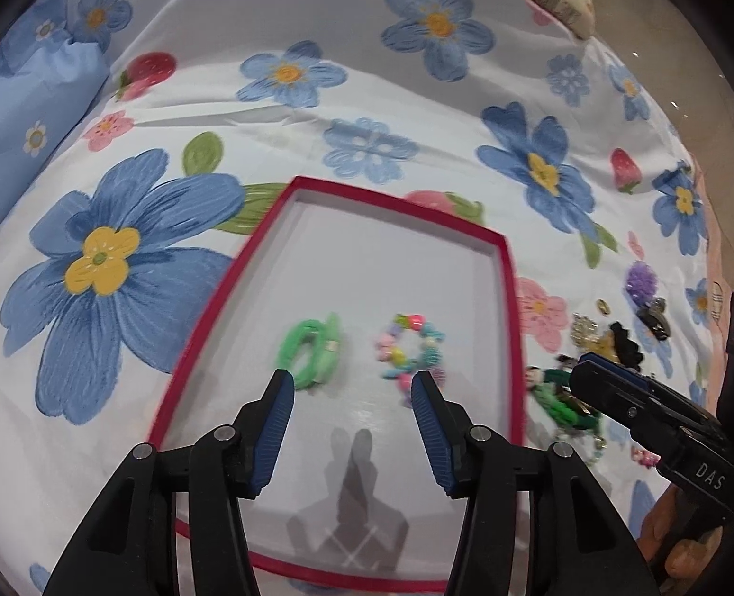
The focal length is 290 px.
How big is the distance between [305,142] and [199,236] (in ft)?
0.569

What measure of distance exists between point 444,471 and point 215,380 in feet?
0.486

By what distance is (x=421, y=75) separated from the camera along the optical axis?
32.8 cm

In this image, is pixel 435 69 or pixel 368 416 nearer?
pixel 368 416

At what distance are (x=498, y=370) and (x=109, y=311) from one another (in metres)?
0.305

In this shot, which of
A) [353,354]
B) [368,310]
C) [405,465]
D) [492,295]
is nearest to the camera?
[405,465]

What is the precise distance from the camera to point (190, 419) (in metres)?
0.143

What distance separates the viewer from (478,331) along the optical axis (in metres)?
0.225

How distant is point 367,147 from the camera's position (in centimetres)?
31.7

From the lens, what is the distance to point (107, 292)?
0.538ft

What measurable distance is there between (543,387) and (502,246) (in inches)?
5.39

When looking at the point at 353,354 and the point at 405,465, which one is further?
the point at 353,354

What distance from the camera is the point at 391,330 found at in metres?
0.209

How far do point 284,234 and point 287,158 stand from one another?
112 mm

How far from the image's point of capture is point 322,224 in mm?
256

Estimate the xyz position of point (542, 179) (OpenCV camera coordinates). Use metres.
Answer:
(0.298, -0.200, 0.401)

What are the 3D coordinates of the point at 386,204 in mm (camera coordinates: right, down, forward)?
(19, -87, 264)

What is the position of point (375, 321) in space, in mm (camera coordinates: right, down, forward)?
(6, 17, 211)

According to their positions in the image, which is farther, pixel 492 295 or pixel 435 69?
pixel 435 69

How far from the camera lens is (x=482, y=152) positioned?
36.6 cm

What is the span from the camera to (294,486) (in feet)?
0.454

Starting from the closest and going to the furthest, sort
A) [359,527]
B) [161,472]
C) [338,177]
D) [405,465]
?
[161,472]
[359,527]
[405,465]
[338,177]

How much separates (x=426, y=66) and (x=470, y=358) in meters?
0.393
